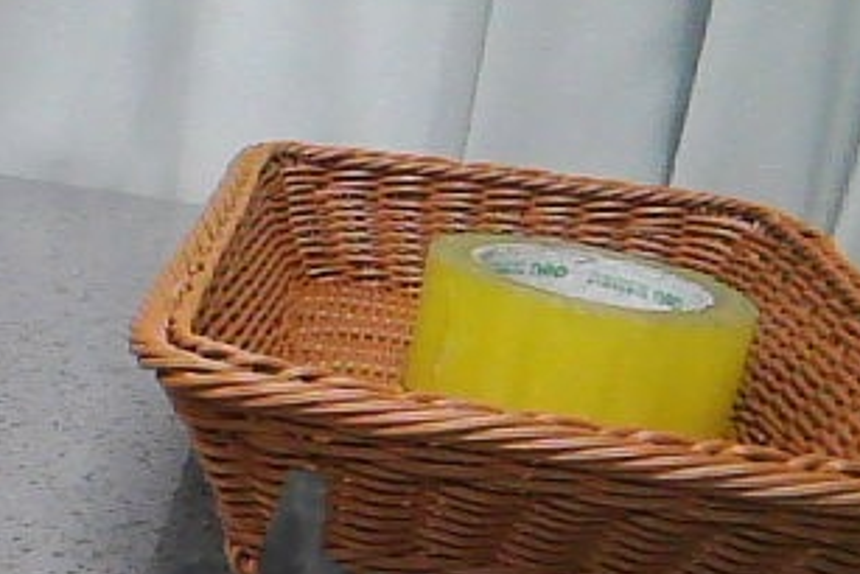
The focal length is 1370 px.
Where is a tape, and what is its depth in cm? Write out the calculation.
Position in the image: (530, 323)
Opposite edges: (421, 303), (743, 364)
Apparent size = √((743 − 421)² + (364 − 303)²) = 328 px
Real size ≈ 10.5 cm
Depth = focal length × real size ÷ apparent size = 1370 × 10.5 ÷ 328 = 43.9 cm
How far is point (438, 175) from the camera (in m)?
0.619
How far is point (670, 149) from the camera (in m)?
0.768
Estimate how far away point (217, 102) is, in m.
0.777
